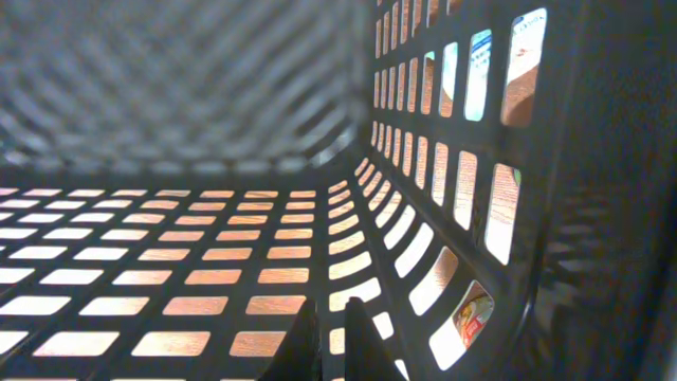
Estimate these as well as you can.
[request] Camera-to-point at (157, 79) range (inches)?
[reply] I'd estimate 11.0 in.
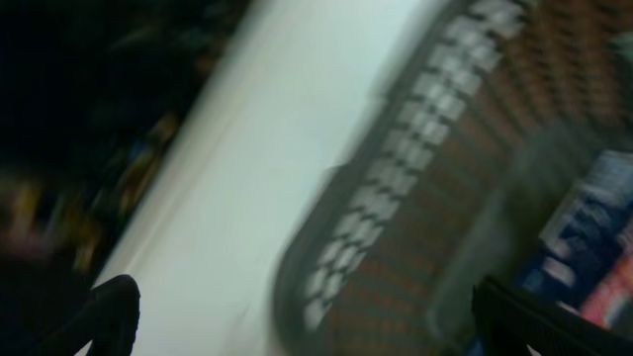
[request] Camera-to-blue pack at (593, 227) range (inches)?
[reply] I'd estimate 14.5 in.
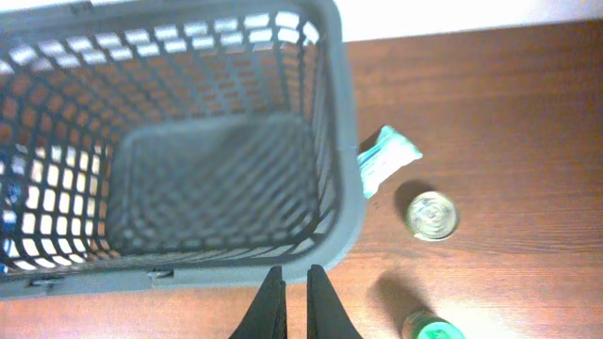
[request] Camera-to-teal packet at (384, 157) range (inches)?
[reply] I'd estimate 19.8 in.
